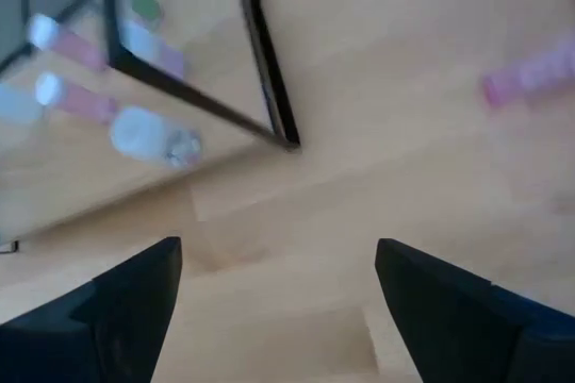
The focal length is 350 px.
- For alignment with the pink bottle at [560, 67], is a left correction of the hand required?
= Nope
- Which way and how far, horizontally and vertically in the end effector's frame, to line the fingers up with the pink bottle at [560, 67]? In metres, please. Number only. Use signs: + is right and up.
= (0.177, 0.052)
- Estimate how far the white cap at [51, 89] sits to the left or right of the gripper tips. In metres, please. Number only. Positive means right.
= -0.170
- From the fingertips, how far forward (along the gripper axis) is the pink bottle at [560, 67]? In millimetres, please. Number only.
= 126
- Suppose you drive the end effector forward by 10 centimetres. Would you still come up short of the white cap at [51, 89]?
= Yep
